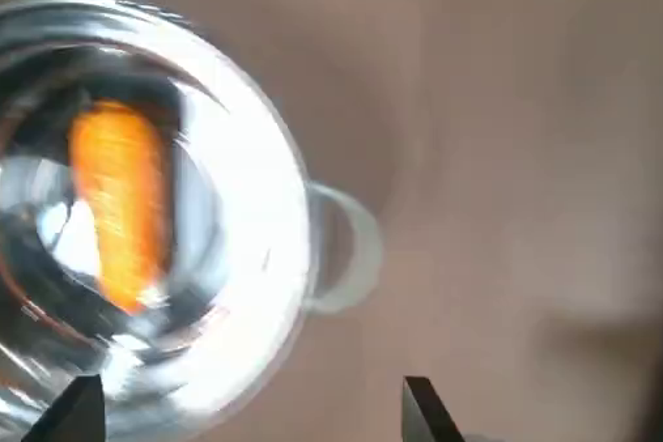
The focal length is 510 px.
If the image were mirrored left to right before planning, on which side, right or left, would the corn at 120,203 appear?
1) left 2) right

2

Is a rightward sweep from the image centre the one that risks meeting the corn at 120,203?
1) yes 2) no

2

